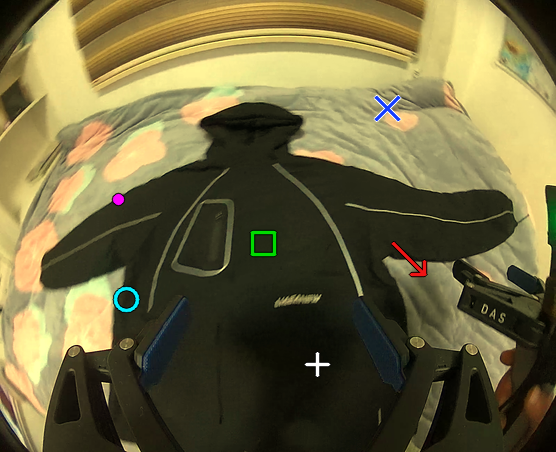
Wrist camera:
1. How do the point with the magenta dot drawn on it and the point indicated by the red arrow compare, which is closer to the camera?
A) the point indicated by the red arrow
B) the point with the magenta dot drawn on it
A) the point indicated by the red arrow
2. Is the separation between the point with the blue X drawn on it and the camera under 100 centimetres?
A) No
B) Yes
B) Yes
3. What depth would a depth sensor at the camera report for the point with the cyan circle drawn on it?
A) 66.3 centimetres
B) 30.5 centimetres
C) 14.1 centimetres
B) 30.5 centimetres
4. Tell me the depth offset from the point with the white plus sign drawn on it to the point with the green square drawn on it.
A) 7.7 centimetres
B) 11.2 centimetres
B) 11.2 centimetres
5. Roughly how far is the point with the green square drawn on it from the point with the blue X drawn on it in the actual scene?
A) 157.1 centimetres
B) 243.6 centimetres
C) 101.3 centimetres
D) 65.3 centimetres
D) 65.3 centimetres
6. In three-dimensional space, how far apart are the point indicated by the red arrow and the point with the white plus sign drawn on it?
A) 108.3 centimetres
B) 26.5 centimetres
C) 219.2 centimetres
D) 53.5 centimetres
B) 26.5 centimetres
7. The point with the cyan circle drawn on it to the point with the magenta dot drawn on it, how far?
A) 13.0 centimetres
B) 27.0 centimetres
B) 27.0 centimetres
